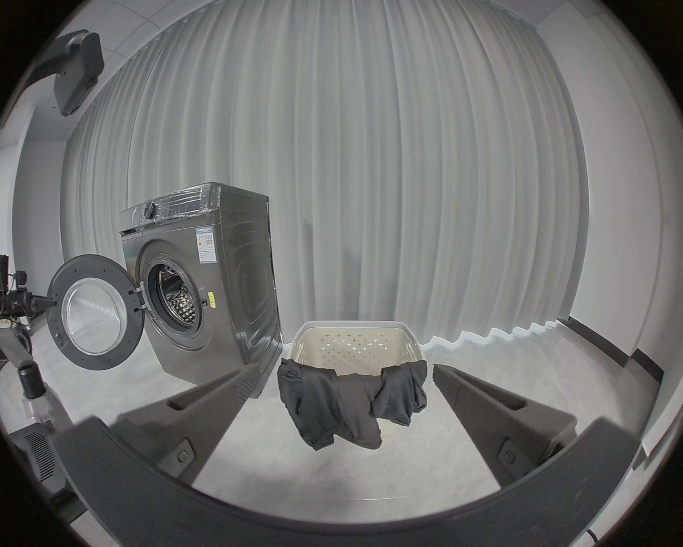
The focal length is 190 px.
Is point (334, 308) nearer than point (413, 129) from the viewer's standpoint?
No

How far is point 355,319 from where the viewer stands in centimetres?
99.7

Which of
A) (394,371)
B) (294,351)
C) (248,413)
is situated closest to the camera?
(394,371)

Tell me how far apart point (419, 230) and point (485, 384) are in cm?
88.2

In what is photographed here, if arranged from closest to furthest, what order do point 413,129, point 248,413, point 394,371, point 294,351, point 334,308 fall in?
point 394,371 < point 294,351 < point 248,413 < point 413,129 < point 334,308

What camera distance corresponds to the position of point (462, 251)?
0.86 meters

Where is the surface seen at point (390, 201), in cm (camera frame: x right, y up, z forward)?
(22.9, 33.8, 82.6)

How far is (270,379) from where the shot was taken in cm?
80.1

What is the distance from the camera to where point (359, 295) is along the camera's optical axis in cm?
94.5

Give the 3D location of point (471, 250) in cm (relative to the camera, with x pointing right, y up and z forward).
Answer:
(67.0, 11.4, 83.4)

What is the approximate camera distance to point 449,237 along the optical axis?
83.4 centimetres

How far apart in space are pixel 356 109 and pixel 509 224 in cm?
98.5

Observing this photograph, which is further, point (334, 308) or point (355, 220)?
point (334, 308)

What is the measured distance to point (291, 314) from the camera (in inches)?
40.69

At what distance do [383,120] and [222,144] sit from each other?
2.936ft

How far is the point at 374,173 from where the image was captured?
2.544 feet

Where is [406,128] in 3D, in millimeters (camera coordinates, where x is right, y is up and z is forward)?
(293, 664, 692)

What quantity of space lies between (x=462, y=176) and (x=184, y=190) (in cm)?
114.6

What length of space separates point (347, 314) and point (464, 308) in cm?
67.3

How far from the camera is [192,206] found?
1.441 feet

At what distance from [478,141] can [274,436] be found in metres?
1.58

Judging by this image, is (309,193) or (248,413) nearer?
(248,413)

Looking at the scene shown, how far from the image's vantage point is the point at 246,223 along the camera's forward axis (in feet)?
2.12
